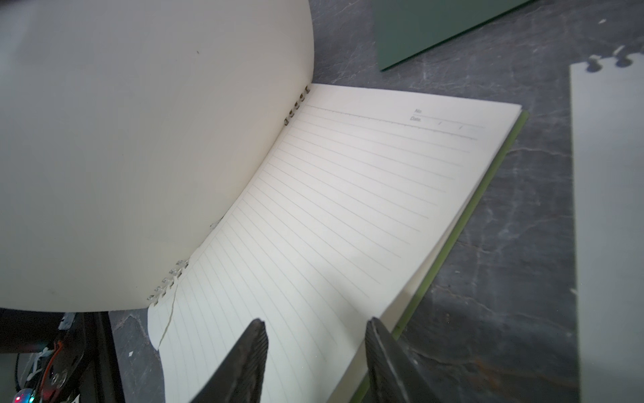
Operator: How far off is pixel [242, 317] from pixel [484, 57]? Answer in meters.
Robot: Somewhere around 0.232 metres.
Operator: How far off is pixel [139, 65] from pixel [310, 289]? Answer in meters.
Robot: Somewhere around 0.154 metres.
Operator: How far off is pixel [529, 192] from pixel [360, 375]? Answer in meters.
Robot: Somewhere around 0.116 metres.
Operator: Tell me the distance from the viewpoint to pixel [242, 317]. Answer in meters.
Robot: Somewhere near 0.157 metres.
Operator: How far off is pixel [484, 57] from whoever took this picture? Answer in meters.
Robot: Its depth is about 0.148 metres.
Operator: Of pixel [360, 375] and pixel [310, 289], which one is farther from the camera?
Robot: Pixel [310, 289] is the farther one.
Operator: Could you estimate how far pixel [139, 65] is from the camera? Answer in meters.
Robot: Approximately 0.124 metres.
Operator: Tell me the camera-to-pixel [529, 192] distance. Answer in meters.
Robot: Its depth is about 0.107 metres.
